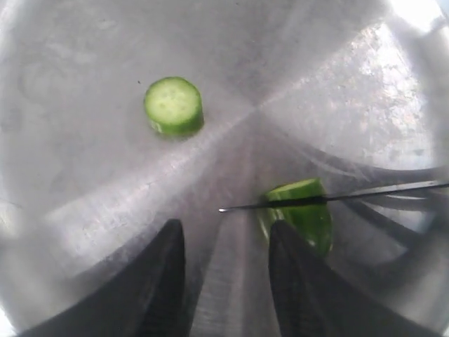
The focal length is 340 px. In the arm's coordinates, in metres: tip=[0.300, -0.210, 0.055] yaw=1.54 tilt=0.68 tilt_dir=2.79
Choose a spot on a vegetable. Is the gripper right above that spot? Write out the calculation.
Vegetable: pixel (303, 215)
Spot straight below the gripper: (212, 246)
Gap right in the picture ≈ 0.035 m
Gap up in the picture ≈ 0.012 m
Picture right, in the arm's axes = (cos(yaw), sin(yaw)) = (cos(1.54), sin(1.54)) = (0.031, 1.000)
Picture up, in the arm's axes = (-sin(yaw), cos(yaw)) = (-1.000, 0.031)
Move = gap right * picture right + gap up * picture up = 0.035 * (0.031, 1.000) + 0.012 * (-1.000, 0.031) = (-0.011, 0.035) m
New position = tip + move = (0.300, -0.210) + (-0.011, 0.035) = (0.289, -0.175) m
Distance to move = sqrt((-0.011)^2 + 0.035^2) = 0.037 m
Lined up (within 0.02 m)? 0.037 >= 0.02, so no
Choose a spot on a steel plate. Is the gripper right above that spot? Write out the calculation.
Steel plate: pixel (78, 182)
Spot straight below the gripper: (212, 246)
Gap right in the picture ≈ -0.055 m
Gap up in the picture ≈ 0.025 m
Picture right, in the arm's axes = (cos(yaw), sin(yaw)) = (cos(1.54), sin(1.54)) = (0.031, 1.000)
Picture up, in the arm's axes = (-sin(yaw), cos(yaw)) = (-1.000, 0.031)
Move = gap right * picture right + gap up * picture up = -0.055 * (0.031, 1.000) + 0.025 * (-1.000, 0.031) = (-0.027, -0.054) m
New position = tip + move = (0.300, -0.210) + (-0.027, -0.054) = (0.273, -0.264) m
Distance to move = sqrt((-0.027)^2 + (-0.054)^2) = 0.060 m
Lined up (within 0.02 m)? 0.060 >= 0.02, so no
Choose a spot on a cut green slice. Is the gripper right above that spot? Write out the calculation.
Cut green slice: pixel (173, 104)
Spot straight below the gripper: (212, 246)
Gap right in the picture ≈ -0.020 m
Gap up in the picture ≈ 0.059 m
Picture right, in the arm's axes = (cos(yaw), sin(yaw)) = (cos(1.54), sin(1.54)) = (0.031, 1.000)
Picture up, in the arm's axes = (-sin(yaw), cos(yaw)) = (-1.000, 0.031)
Move = gap right * picture right + gap up * picture up = -0.020 * (0.031, 1.000) + 0.059 * (-1.000, 0.031) = (-0.060, -0.018) m
New position = tip + move = (0.300, -0.210) + (-0.060, -0.018) = (0.240, -0.228) m
Distance to move = sqrt((-0.060)^2 + (-0.018)^2) = 0.063 m
Lined up (within 0.02 m)? 0.063 >= 0.02, so no
